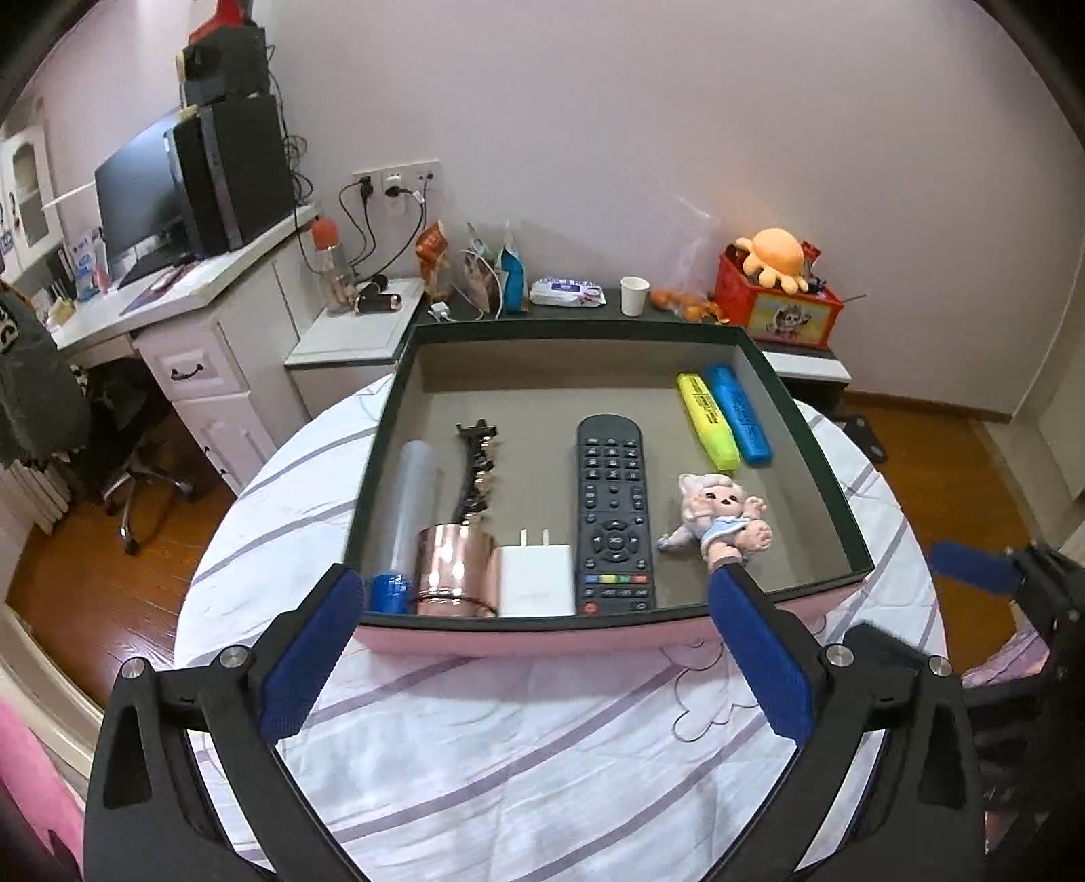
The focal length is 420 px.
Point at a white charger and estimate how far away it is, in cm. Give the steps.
Location: (536, 574)
Edges: (500, 573), (572, 573)
Span in pixels = 572 - 500 = 72 px
True span ≈ 3.7 cm
Depth = focal length · true span / span in pixels = 420 · 3.7 / 72 = 21.6 cm
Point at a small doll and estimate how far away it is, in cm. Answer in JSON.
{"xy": [729, 528], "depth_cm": 19.9}
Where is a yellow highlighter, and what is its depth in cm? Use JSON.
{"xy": [706, 414], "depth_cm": 29.9}
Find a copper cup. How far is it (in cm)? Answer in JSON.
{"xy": [458, 580], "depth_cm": 18.7}
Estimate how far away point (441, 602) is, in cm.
17.9
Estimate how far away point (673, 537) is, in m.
0.233
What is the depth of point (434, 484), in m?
0.265
